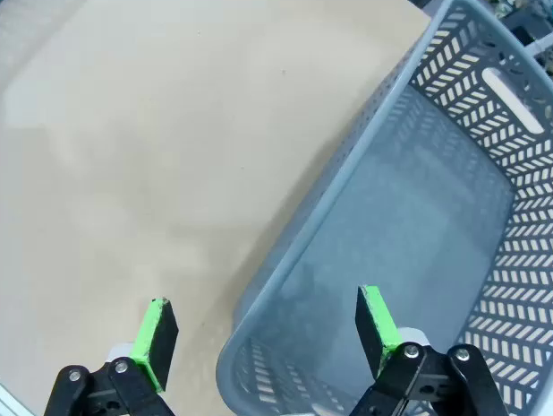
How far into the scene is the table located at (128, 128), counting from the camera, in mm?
245 mm from the camera.
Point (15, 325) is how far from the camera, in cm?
20.2 cm, roughly.
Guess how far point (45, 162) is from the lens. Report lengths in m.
I'd estimate 0.227 m.
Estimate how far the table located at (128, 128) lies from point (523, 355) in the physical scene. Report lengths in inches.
14.6 in or so.
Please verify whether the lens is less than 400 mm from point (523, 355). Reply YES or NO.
YES
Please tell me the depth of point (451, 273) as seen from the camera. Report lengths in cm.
About 27.3 cm from the camera.
